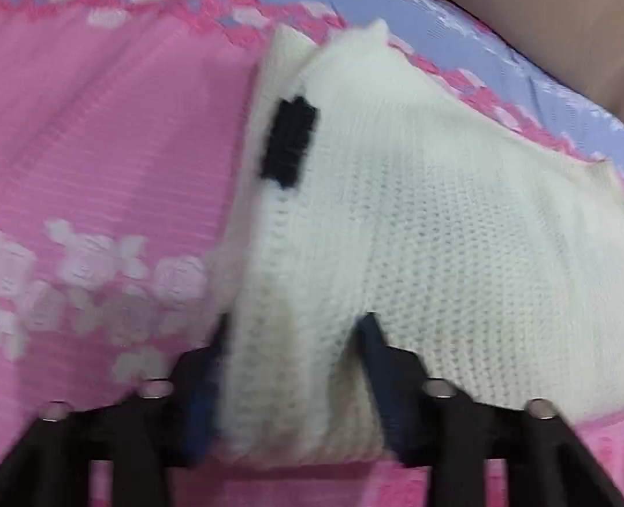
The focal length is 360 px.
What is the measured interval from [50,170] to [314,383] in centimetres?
15.5

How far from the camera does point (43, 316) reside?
11.1 cm

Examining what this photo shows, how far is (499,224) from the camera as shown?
0.560 ft

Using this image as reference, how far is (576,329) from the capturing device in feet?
0.53

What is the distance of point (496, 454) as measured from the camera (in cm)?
7.1

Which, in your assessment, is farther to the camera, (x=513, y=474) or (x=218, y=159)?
(x=218, y=159)

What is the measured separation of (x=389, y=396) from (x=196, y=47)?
0.24 meters

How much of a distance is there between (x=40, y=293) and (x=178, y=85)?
0.476ft

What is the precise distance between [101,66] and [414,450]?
0.823 ft

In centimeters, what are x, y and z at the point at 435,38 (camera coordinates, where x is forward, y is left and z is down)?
(36.1, -15.5, -26.0)

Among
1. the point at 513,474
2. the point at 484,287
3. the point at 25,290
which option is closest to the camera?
the point at 513,474

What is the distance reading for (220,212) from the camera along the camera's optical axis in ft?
0.53

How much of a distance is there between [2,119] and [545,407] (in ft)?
0.89

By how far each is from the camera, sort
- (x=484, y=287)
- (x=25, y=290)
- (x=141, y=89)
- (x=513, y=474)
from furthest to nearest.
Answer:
(x=141, y=89) > (x=484, y=287) > (x=25, y=290) > (x=513, y=474)

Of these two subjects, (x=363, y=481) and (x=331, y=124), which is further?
(x=331, y=124)

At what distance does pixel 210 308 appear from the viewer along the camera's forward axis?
139 millimetres

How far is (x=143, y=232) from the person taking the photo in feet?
0.47

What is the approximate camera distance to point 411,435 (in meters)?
0.07

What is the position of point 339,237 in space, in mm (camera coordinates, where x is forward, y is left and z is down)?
(136, -11, -6)

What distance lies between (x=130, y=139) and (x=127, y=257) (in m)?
0.07

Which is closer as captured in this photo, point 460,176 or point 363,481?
point 363,481

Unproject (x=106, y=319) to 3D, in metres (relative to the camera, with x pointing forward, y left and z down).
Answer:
(0.122, 0.080, 0.027)

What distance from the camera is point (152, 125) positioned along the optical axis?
0.556ft
